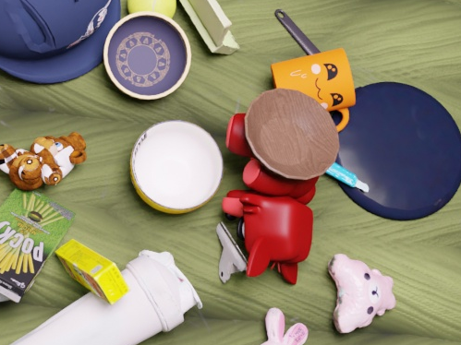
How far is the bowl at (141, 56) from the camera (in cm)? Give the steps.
Edges: (147, 12), (147, 100)
Real size ≈ 11.6 cm
Size in the image = 100 - 12 = 88 px
Focal length ≈ 850 px
Depth = focal length * real size / size in the image = 850 * 11.6 / 88 = 112.0 cm
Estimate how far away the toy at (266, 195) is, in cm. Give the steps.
Edges: (236, 113), (226, 281)
Real size ≈ 20.8 cm
Size in the image = sqrt((236 - 226)^2 + (281 - 113)^2) = 168 px
Depth = focal length * real size / size in the image = 850 * 20.8 / 168 = 105.2 cm
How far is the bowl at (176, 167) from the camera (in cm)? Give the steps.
Edges: (176, 120), (176, 214)
Real size ≈ 11.9 cm
Size in the image = 214 - 120 = 94 px
Depth = focal length * real size / size in the image = 850 * 11.9 / 94 = 107.6 cm
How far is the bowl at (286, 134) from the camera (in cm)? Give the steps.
Edges: (244, 134), (338, 134)
Real size ≈ 10.9 cm
Size in the image = 338 - 244 = 94 px
Depth = focal length * real size / size in the image = 850 * 10.9 / 94 = 98.6 cm
